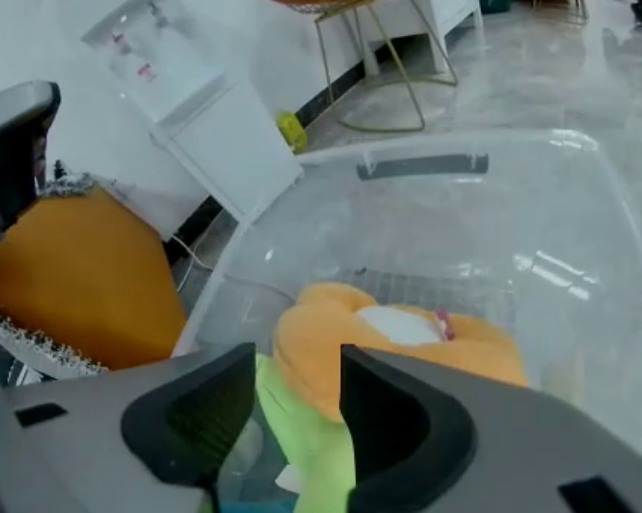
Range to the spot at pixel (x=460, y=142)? ~9.2 inches
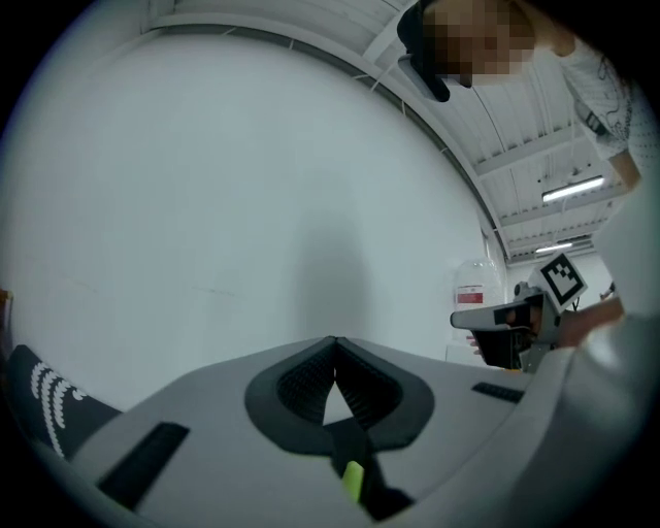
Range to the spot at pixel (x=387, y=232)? ~22.5 inches
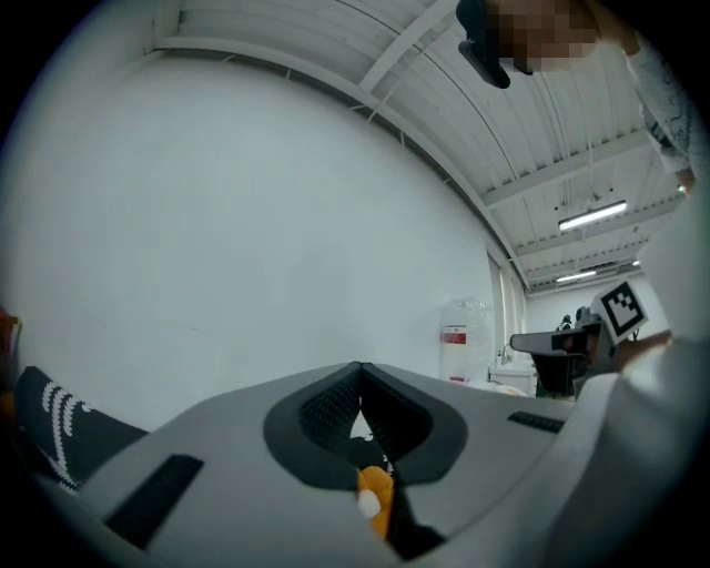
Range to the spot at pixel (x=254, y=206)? ~20.2 inches
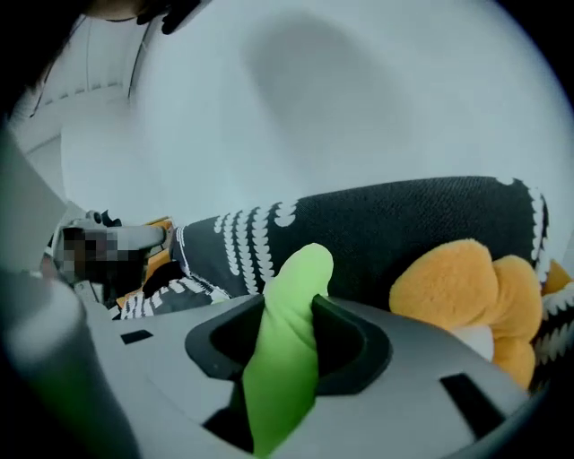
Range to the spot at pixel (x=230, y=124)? ~11.2 inches
